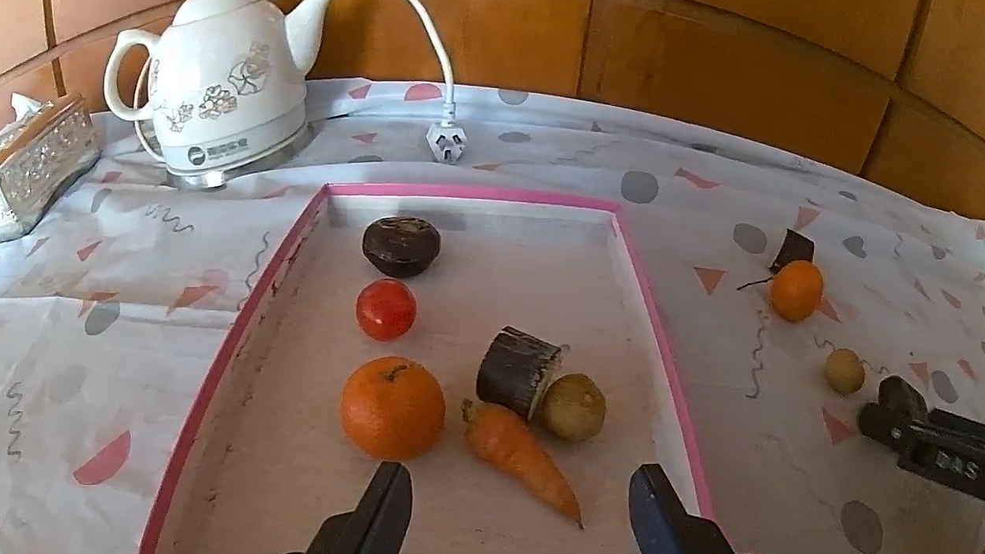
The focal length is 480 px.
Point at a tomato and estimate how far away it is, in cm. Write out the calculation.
Pixel: (386, 310)
Edges: (355, 310), (416, 310)
Span in pixels = 416 - 355 = 61 px
Real span ≈ 2.8 cm
Depth = focal length × real span / span in pixels = 480 × 2.8 / 61 = 22.0 cm
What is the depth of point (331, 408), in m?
0.195
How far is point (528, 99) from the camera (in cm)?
43.3
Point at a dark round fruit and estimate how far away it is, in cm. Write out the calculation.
Pixel: (401, 247)
Edges: (361, 247), (440, 247)
Span in pixels = 440 - 361 = 79 px
Real span ≈ 4.3 cm
Depth = focal length × real span / span in pixels = 480 × 4.3 / 79 = 26.1 cm
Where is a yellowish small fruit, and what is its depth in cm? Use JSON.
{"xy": [574, 408], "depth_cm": 18.3}
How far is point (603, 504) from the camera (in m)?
0.177
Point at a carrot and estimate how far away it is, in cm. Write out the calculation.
Pixel: (523, 461)
Edges: (467, 416), (570, 487)
Span in pixels = √((570 - 467)² + (487 - 416)²) = 125 px
Real span ≈ 4.7 cm
Depth = focal length × real span / span in pixels = 480 × 4.7 / 125 = 18.0 cm
